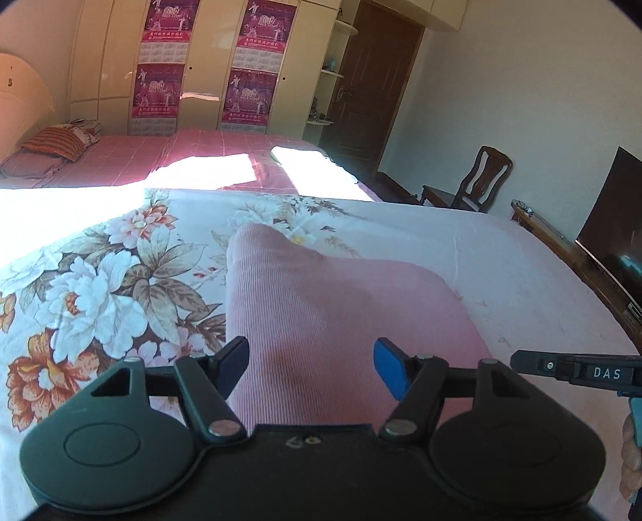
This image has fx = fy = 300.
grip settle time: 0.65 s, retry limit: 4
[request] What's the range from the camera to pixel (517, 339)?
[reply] 33.3 cm
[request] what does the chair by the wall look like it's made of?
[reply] Dark wood
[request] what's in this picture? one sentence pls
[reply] A black gripper is over a bed with a floral sheet and a folded pink cloth on it, in a bedroom with cupboards, a door and a chair behind.
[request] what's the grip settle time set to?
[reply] The grip settle time is 0.65 s.
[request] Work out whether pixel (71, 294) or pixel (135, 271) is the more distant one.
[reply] pixel (135, 271)
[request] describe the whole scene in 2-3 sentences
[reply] It's a sunlit bedroom, with a folded pink ribbed cloth lying on a white sheet printed with large flowers. Behind it is a pink-covered sleeping area with striped cushions, cream cupboards with calendars on them, and a brown door. A wooden chair and a dark screen on a low stand are on the right, and a black two-jaw gripper fills the bottom of the frame.
